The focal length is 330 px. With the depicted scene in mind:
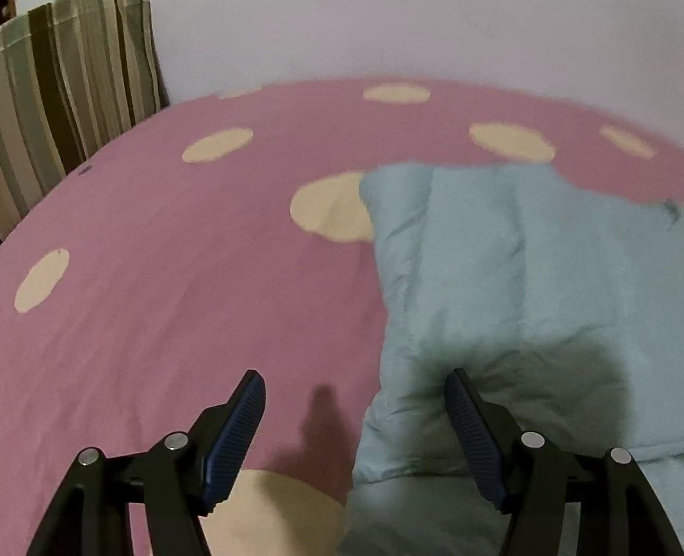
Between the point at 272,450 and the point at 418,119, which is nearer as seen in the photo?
the point at 272,450

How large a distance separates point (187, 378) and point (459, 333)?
14.3 cm

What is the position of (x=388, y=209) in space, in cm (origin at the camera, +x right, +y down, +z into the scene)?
(2.6, -3.9, 18.2)

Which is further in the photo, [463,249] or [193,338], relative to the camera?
[193,338]

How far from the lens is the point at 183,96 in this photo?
2.389 feet

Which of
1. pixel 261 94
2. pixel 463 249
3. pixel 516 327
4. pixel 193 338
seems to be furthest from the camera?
pixel 261 94

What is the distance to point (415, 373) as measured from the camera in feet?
0.406

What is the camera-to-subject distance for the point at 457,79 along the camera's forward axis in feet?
1.717

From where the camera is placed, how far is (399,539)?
0.274ft

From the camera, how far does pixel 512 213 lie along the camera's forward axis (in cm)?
17.5

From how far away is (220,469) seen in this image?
0.069m

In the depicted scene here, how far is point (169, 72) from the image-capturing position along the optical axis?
2.230 feet

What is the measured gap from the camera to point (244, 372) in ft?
0.529

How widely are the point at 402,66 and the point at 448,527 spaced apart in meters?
0.688

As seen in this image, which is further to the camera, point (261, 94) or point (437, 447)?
point (261, 94)

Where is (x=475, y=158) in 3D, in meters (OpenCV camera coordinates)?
(0.134, -0.123, 0.297)

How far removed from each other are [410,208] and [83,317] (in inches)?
10.24

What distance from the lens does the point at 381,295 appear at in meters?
0.190

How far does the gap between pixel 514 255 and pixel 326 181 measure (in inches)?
7.21

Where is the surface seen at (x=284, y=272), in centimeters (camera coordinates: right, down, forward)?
(-3.8, -0.4, 21.0)

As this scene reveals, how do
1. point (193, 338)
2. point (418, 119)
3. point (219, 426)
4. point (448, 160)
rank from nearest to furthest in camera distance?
point (219, 426) < point (193, 338) < point (448, 160) < point (418, 119)

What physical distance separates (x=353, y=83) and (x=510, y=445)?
2.037 ft

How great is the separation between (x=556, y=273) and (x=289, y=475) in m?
0.164
